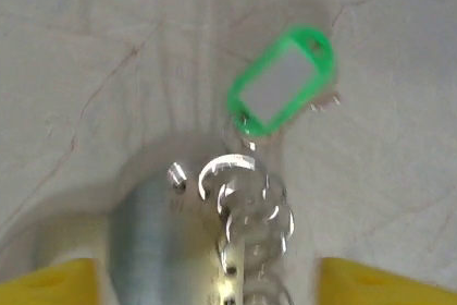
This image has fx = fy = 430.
> To center the green-headed key at (281, 84) on the gripper's axis, what sideways and vertical motion is required? Reply in plain English.
0.027 m to the right and 0.017 m up to line up with the green-headed key at (281, 84).
> how far ahead of the gripper tips is the green-headed key at (281, 84) along its axis
Tell me briefly.
0.074 m.
